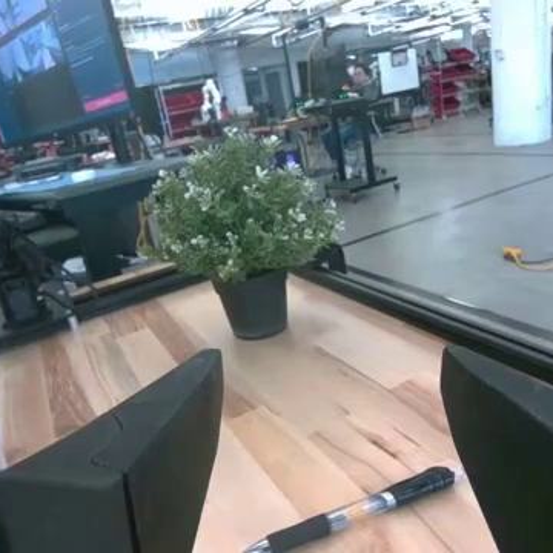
Query: How far must the jaws travel forward to reach the level of the small potted plant, in inches? Number only.
Result: 14.4
Query: Robot, how far are your fingertips from the black pen, in inches? Number only.
Result: 9.6
Query: Gripper pointing at the small potted plant with under 2 inches of offset from its axis?
Result: Nope
